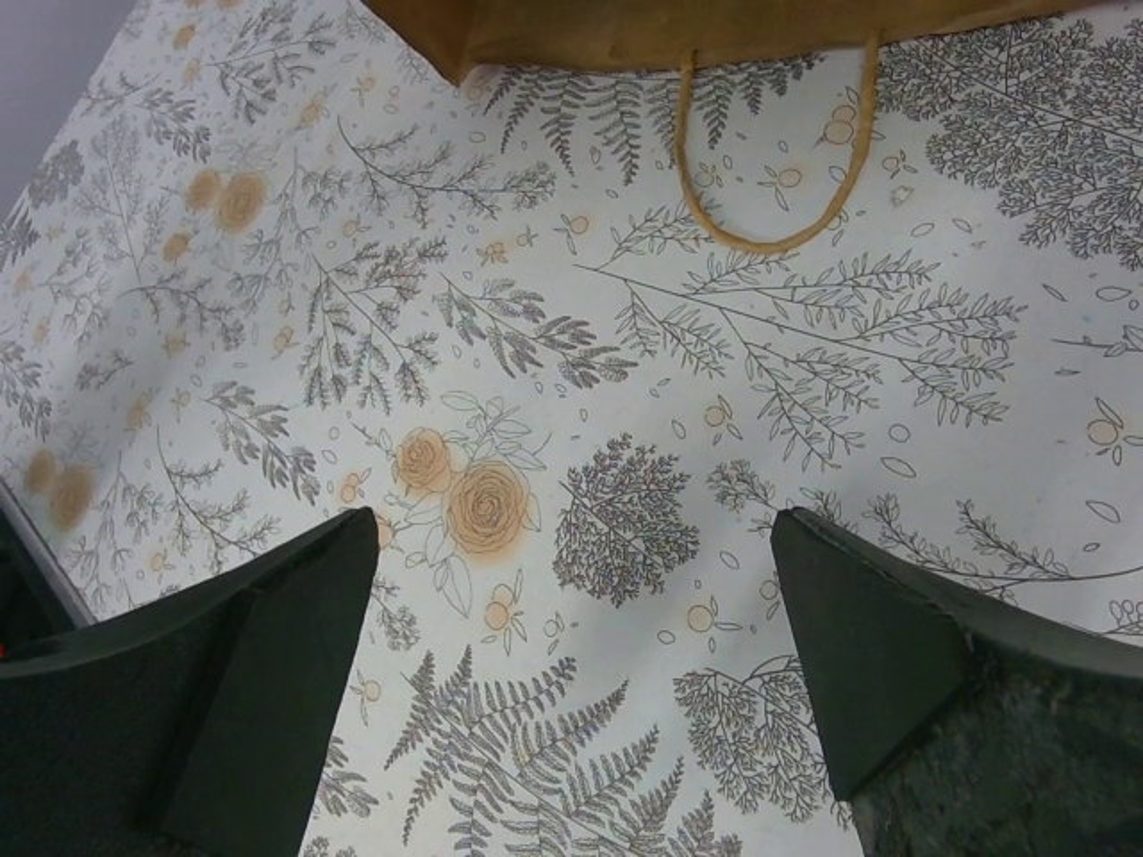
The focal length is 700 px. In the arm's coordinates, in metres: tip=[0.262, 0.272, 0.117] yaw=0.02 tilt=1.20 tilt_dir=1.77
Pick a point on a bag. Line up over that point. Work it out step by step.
Bag: pixel (458, 34)
Spot straight below the gripper: (711, 571)
Gap right in the picture ~ -0.104 m
Gap up in the picture ~ 0.259 m
Picture right, in the arm's axes = (cos(yaw), sin(yaw)) = (cos(0.02), sin(0.02)) = (1.000, 0.020)
Picture up, in the arm's axes = (-sin(yaw), cos(yaw)) = (-0.020, 1.000)
Move = gap right * picture right + gap up * picture up = -0.104 * (1.000, 0.020) + 0.259 * (-0.020, 1.000) = (-0.109, 0.257) m
Goal = tip + move = (0.262, 0.272) + (-0.109, 0.257) = (0.153, 0.529) m
Length of the move = sqrt((-0.109)**2 + 0.257**2) = 0.279 m
Lined up before the move (within 0.02 m)? 0.279 >= 0.02, so no
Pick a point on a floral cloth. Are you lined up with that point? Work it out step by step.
Floral cloth: pixel (315, 281)
Spot straight below the gripper: (711, 571)
Gap right in the picture ~ -0.201 m
Gap up in the picture ~ 0.157 m
Picture right, in the arm's axes = (cos(yaw), sin(yaw)) = (cos(0.02), sin(0.02)) = (1.000, 0.020)
Picture up, in the arm's axes = (-sin(yaw), cos(yaw)) = (-0.020, 1.000)
Move = gap right * picture right + gap up * picture up = -0.201 * (1.000, 0.020) + 0.157 * (-0.020, 1.000) = (-0.204, 0.153) m
Goal = tip + move = (0.262, 0.272) + (-0.204, 0.153) = (0.058, 0.425) m
Length of the move = sqrt((-0.204)**2 + 0.153**2) = 0.255 m
Lined up (within 0.02 m)? 0.255 >= 0.02, so no
